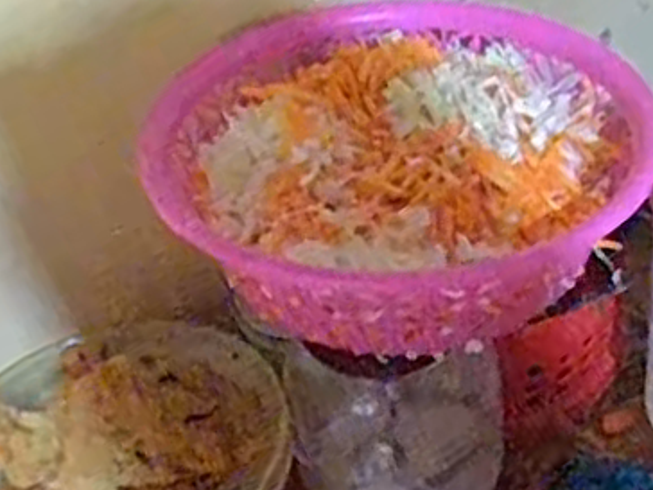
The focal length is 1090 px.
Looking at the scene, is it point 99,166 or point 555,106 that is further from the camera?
point 99,166

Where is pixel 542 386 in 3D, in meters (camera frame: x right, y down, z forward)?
(0.144, 0.095, 0.721)

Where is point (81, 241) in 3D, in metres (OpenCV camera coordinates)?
(-0.157, -0.002, 0.710)

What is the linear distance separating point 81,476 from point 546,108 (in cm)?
33.3

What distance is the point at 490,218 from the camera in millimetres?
533

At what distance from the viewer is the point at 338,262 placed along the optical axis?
503mm

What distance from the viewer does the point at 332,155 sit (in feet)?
1.783

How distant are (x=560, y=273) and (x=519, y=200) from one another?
0.042 metres

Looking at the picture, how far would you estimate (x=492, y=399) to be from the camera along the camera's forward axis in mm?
693

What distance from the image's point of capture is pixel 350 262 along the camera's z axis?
1.645 feet

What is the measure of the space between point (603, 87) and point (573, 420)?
0.253m

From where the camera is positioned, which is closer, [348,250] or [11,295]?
[348,250]

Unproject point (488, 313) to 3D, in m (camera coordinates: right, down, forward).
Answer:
(0.076, 0.032, 0.509)

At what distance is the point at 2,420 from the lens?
0.716 m

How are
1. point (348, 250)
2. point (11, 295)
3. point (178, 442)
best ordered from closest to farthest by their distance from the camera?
point (348, 250)
point (178, 442)
point (11, 295)

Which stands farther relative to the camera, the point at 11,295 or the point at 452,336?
the point at 11,295

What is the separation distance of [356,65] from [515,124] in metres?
0.091

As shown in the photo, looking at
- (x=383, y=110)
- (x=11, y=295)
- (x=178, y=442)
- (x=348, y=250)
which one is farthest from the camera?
(x=11, y=295)

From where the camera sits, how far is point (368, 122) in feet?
1.850

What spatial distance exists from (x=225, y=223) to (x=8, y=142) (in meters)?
0.169

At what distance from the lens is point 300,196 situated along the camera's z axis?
1.756ft

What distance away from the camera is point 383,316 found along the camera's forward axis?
1.670 ft

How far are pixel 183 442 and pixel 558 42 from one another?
319mm
